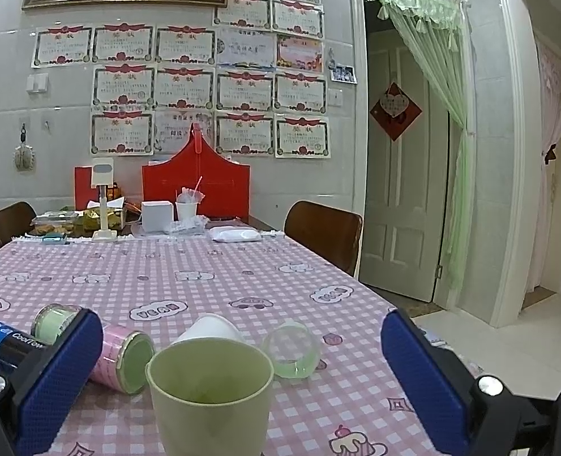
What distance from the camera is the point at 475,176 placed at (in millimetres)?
2037

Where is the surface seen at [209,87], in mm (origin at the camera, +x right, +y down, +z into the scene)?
(-301, -609, 1416)

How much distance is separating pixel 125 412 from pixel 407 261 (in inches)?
94.65

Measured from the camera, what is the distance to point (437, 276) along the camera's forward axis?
2.277 meters

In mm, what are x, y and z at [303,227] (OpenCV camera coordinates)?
(79, -3, 1225)

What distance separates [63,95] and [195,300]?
1210 mm

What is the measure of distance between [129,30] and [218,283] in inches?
49.05

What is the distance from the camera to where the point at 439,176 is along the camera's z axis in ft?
7.147

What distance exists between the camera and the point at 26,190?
1.217 m

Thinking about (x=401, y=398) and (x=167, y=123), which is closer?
(x=401, y=398)

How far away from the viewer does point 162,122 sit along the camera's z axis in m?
1.376

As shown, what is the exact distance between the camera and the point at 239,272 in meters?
0.714

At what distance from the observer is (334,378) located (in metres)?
0.365

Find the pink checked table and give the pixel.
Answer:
[242,275]

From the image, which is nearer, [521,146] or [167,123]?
[167,123]

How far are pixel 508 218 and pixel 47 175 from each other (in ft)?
8.155

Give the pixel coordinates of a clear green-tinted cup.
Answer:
(294, 351)

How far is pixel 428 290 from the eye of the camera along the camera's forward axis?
7.608 feet

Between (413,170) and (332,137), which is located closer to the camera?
(332,137)
